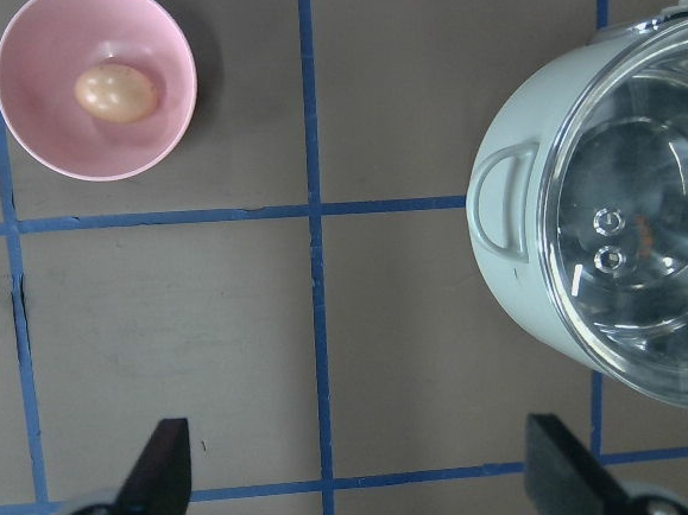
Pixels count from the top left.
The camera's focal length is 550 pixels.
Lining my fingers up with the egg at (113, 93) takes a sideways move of sixteen centimetres left.
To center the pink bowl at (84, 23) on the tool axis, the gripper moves eighteen centimetres left and eighteen centimetres up.
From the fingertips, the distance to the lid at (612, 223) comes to thirty-five centimetres.
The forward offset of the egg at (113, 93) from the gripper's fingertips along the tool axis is twenty-six centimetres.
